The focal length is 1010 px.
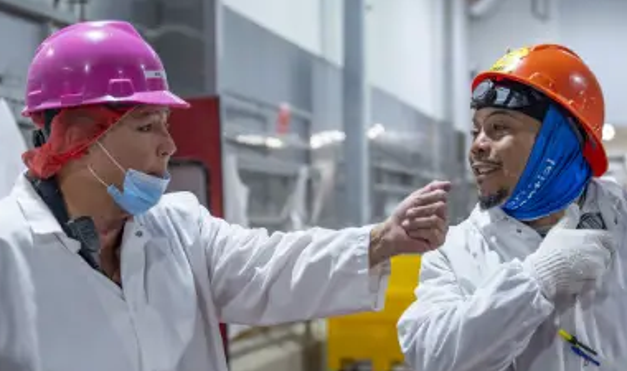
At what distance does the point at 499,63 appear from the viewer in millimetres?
1920

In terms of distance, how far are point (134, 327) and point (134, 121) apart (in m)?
0.37

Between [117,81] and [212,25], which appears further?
[212,25]

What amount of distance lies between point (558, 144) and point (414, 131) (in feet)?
30.9

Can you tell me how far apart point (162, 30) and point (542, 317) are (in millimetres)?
4656

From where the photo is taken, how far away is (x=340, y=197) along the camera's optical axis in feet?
27.5

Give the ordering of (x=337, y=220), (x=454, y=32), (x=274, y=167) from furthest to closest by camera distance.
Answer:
(x=454, y=32) > (x=337, y=220) > (x=274, y=167)

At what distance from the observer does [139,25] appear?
5863mm

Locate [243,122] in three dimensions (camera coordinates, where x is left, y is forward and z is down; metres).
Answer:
(0.45, 6.54, -0.40)

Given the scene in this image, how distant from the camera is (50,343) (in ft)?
5.52

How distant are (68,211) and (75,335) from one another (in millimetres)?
239

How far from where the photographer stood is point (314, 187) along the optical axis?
789 centimetres

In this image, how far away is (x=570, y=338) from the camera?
5.73ft

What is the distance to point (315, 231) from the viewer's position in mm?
1892

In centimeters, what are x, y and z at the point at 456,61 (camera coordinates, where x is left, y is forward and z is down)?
(-173, 1221, -150)

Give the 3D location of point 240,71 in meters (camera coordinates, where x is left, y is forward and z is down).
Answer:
(0.46, 6.47, -0.72)

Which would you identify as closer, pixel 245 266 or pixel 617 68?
pixel 245 266

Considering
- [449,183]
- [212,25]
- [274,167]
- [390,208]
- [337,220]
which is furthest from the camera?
[390,208]

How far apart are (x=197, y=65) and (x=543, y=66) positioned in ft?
13.8

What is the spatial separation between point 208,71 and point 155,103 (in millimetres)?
4094

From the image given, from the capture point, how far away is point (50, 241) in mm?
1725

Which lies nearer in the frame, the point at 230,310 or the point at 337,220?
the point at 230,310

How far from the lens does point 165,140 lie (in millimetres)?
1866
